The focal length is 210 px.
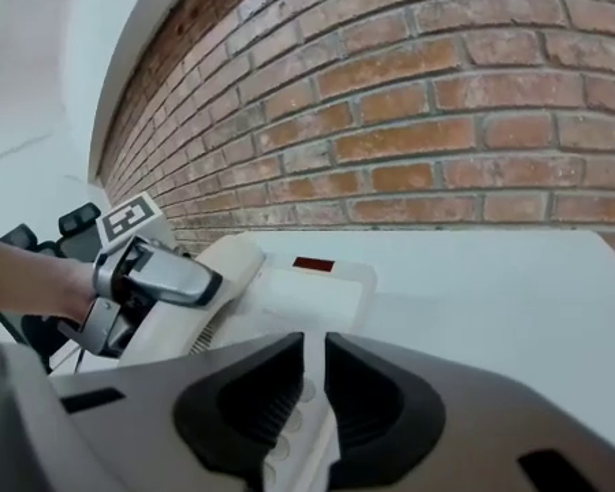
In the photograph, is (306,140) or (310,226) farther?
(310,226)

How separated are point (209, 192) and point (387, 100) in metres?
0.551

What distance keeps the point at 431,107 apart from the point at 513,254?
241mm

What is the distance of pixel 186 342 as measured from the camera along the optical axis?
5.06 inches

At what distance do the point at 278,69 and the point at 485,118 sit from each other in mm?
360

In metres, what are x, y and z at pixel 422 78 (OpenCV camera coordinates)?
(0.161, -0.237, 0.216)

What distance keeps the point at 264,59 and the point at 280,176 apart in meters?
0.245

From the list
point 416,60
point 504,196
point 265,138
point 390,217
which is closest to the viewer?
point 416,60

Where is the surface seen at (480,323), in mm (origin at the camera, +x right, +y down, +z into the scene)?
(180, 84, 172)

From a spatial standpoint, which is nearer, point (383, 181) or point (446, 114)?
point (446, 114)

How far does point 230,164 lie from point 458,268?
21.19 inches

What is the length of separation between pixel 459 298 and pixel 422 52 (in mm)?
334

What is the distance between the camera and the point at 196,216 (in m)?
0.729

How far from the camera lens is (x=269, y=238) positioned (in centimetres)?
50.6

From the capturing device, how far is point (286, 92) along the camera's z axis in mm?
330

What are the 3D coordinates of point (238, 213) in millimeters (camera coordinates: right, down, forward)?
(-199, -91, 579)

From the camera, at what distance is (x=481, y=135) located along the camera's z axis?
21.3cm

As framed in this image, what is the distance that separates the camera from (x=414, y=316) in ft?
0.712

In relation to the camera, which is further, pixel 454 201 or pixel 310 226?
pixel 310 226

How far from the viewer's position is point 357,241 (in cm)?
37.3

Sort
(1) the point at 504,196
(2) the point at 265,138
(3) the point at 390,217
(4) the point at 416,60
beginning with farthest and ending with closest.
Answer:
(2) the point at 265,138, (3) the point at 390,217, (1) the point at 504,196, (4) the point at 416,60

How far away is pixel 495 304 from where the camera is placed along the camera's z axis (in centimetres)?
17.7

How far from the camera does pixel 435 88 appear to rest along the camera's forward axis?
215 mm
